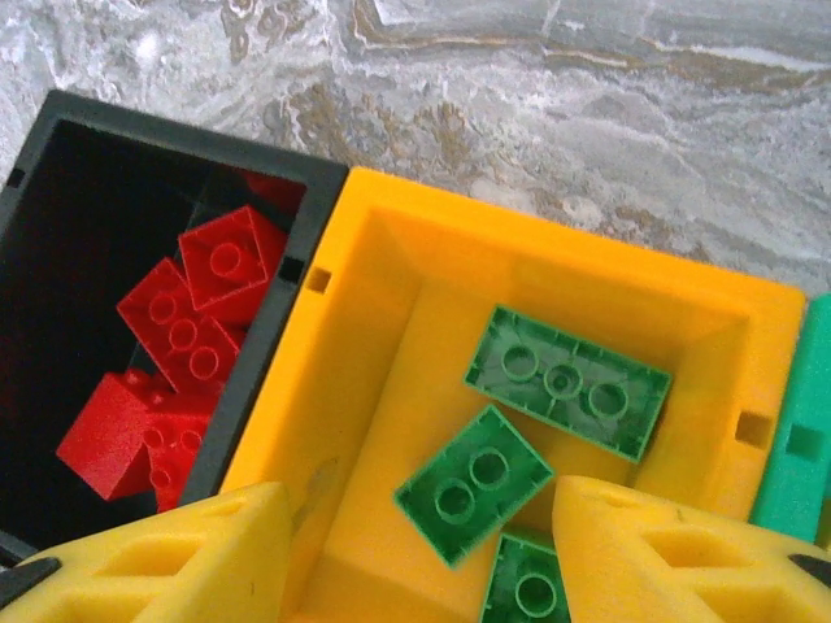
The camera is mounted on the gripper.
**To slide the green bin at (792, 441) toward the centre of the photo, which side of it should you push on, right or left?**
right

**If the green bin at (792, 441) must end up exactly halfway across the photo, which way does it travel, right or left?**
left

